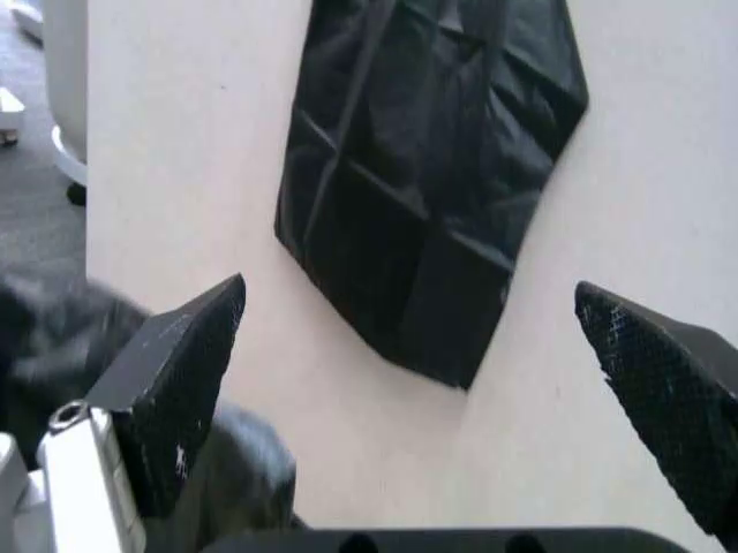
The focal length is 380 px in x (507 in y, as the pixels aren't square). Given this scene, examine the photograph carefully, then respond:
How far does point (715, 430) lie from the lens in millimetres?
71

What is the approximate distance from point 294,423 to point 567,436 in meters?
0.380

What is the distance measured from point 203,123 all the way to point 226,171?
60 millimetres

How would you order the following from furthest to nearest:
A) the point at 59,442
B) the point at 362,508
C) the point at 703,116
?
the point at 362,508, the point at 703,116, the point at 59,442

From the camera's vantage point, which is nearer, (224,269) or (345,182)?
(345,182)

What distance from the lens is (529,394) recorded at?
0.412m

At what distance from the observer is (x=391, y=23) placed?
0.356 metres

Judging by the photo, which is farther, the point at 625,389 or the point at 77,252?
the point at 77,252

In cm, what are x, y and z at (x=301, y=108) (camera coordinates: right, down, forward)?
(-7.5, -14.9, 43.4)

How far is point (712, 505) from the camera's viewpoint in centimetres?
7.3

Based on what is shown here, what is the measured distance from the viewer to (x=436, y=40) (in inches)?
13.24

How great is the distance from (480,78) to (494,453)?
1.042 feet

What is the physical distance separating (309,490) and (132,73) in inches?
22.22

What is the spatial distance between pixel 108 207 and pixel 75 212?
1.630 feet

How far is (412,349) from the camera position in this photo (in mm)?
374

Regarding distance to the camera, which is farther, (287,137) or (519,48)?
(287,137)

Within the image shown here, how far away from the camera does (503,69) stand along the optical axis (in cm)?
31.3

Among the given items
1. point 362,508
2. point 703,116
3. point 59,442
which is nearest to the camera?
point 59,442

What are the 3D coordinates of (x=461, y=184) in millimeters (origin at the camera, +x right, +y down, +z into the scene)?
(86, -64, 336)

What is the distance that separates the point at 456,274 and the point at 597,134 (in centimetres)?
15.7

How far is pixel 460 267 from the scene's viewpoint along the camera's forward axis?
35.4 cm

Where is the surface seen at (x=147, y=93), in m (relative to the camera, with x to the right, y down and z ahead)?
(-0.335, -0.214, 0.566)

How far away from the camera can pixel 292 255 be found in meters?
0.472
